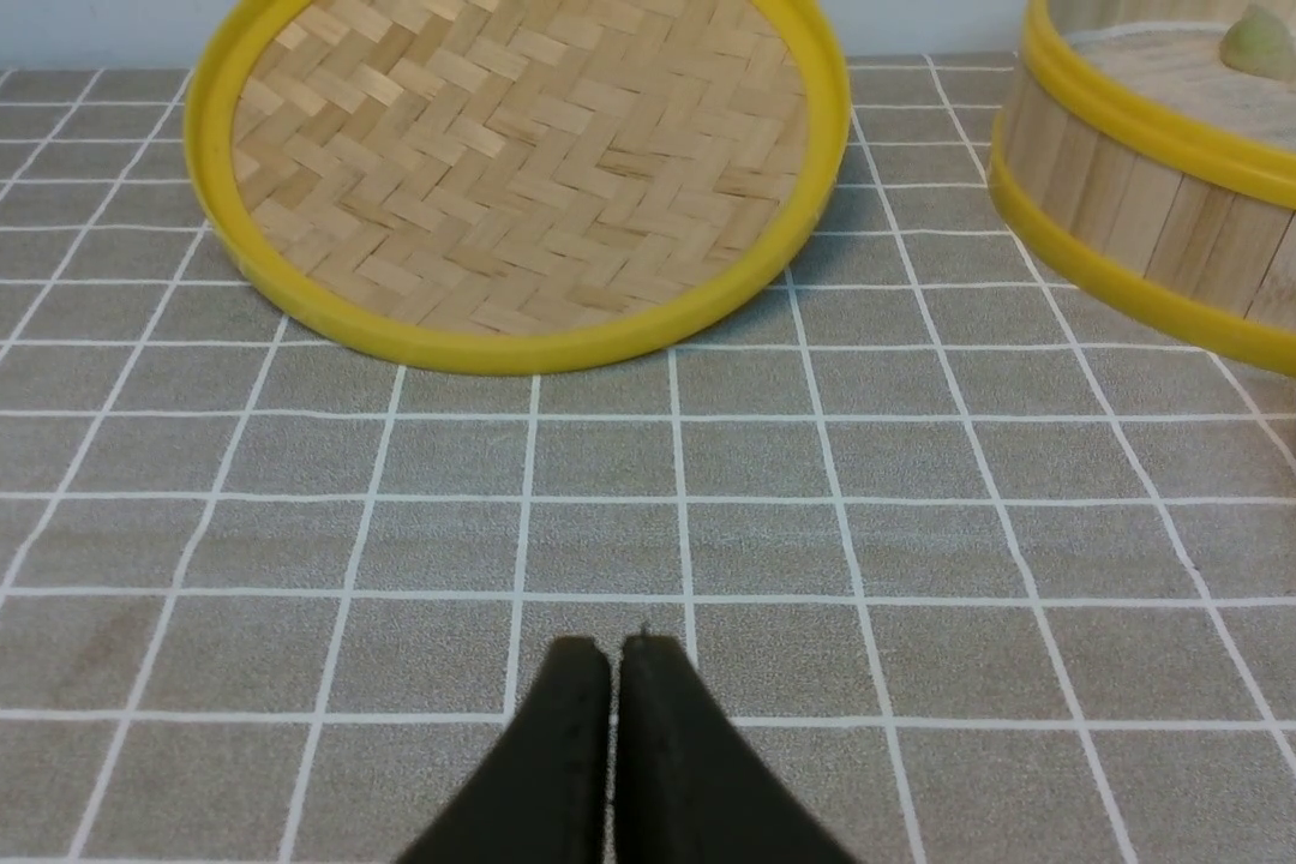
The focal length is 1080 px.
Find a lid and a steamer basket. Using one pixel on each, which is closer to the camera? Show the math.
Lid: pixel (516, 179), depth ≈ 43.5 cm
Steamer basket: pixel (1143, 217), depth ≈ 38.3 cm
Compare the depths: 38.3 < 43.5
Closer to the camera: steamer basket
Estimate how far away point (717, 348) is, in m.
0.38
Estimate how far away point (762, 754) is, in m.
0.26
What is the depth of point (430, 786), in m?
0.25
